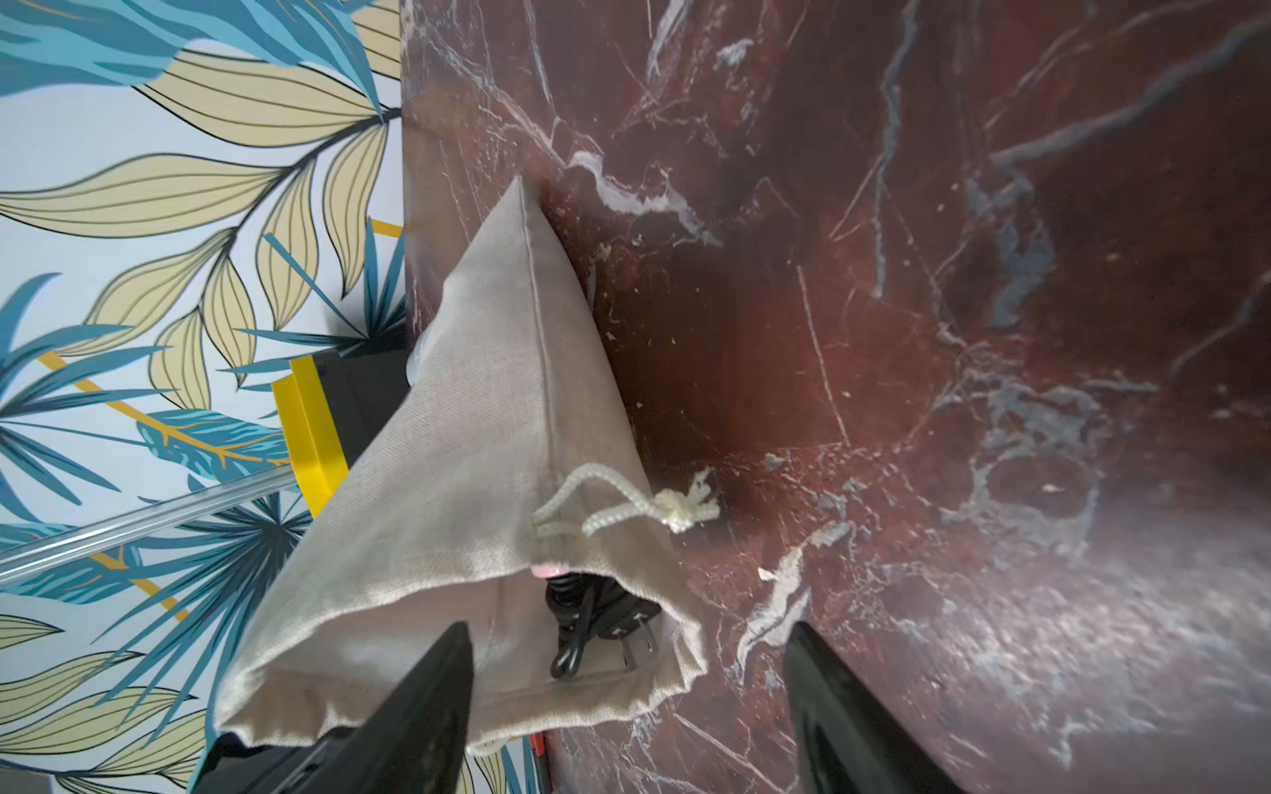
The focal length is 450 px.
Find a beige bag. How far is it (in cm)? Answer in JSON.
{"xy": [421, 547], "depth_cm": 11.9}
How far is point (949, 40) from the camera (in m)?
0.108
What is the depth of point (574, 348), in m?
0.190
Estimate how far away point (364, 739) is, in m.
0.065
